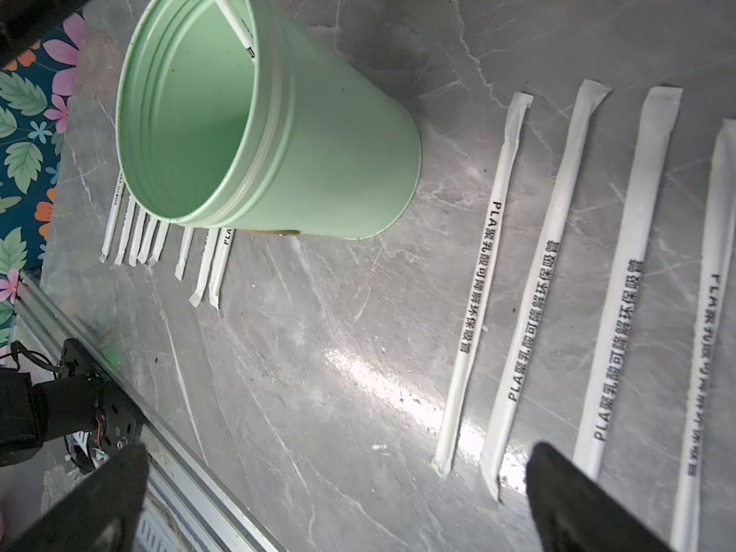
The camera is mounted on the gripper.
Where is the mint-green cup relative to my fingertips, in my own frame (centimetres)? Left: 2.2 cm / up: 5.4 cm / forward: 9.0 cm
